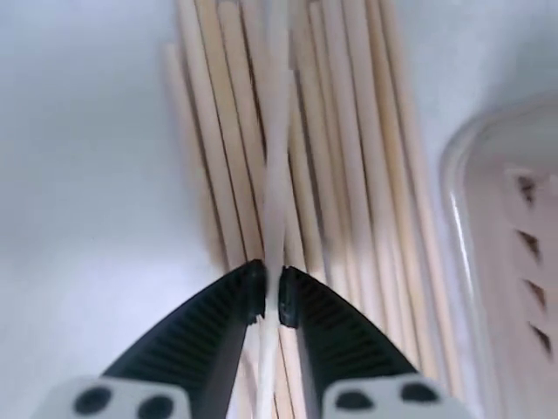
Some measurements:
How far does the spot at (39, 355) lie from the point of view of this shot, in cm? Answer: 13.4 centimetres
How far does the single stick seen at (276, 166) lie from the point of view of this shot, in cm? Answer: 13.0 centimetres
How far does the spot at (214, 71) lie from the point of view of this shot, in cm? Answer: 12.1 centimetres
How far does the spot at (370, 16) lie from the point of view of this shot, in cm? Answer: 12.3 centimetres
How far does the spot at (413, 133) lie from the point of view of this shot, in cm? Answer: 13.4 centimetres
